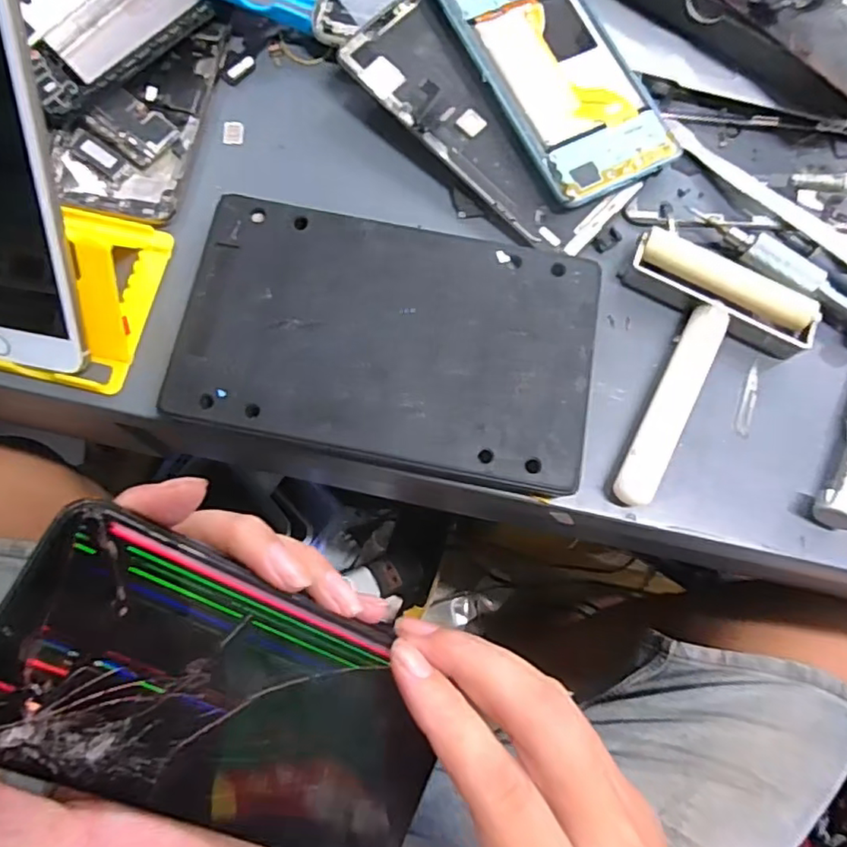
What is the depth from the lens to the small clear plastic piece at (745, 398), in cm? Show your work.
Edge pixels: (757, 359), (739, 436)
Actual size across the line of sight ≈ 3.6 cm
Size in pixels = √((757 − 739)² + (436 − 359)²) = 79 px
Focal length ≈ 600 px
Depth = focal length × actual size / size in pixels = 600 × 3.6 / 79 = 27.3 cm
